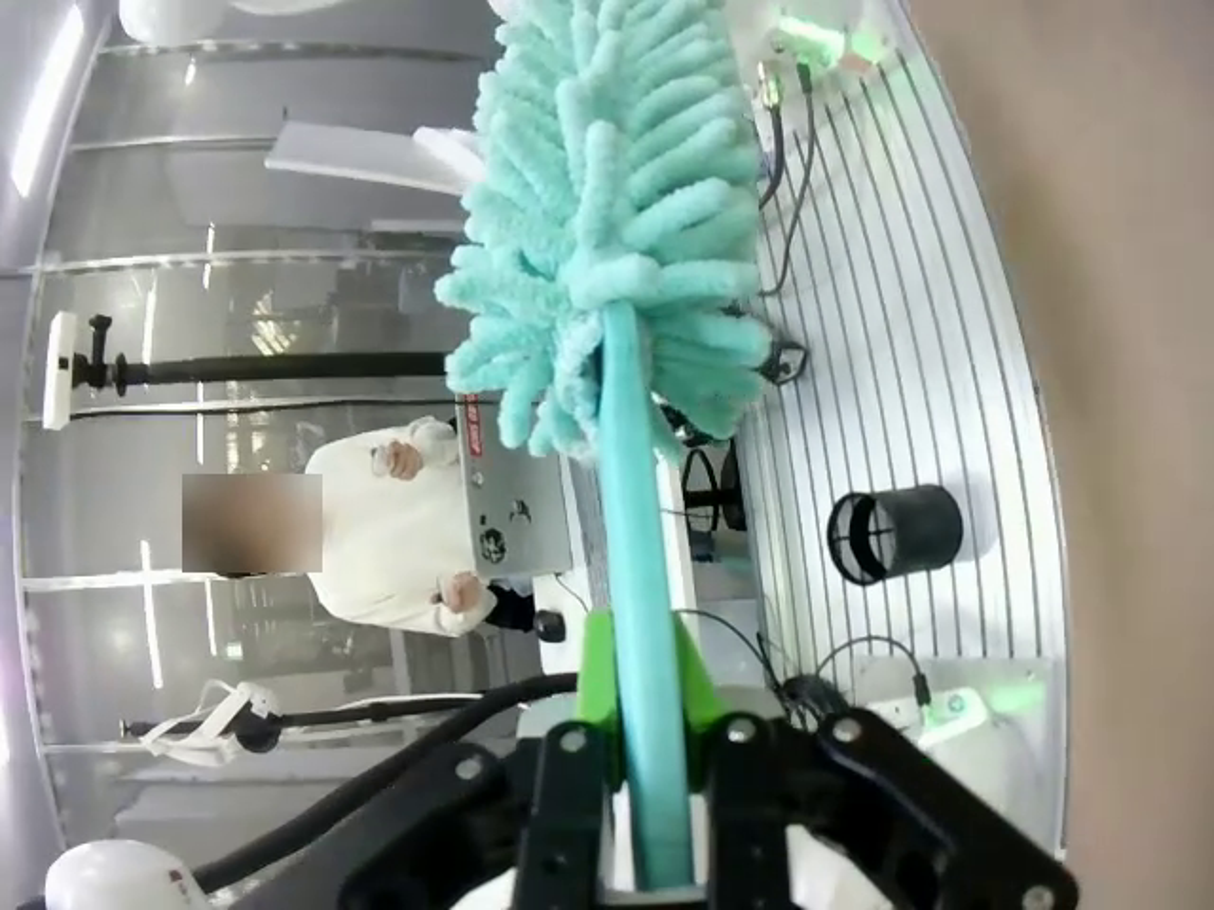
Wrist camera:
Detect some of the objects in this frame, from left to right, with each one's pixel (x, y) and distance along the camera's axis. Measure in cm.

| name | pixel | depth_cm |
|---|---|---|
| silver laptop | [516, 507] | 103.6 |
| black cylindrical cup | [871, 537] | 55.5 |

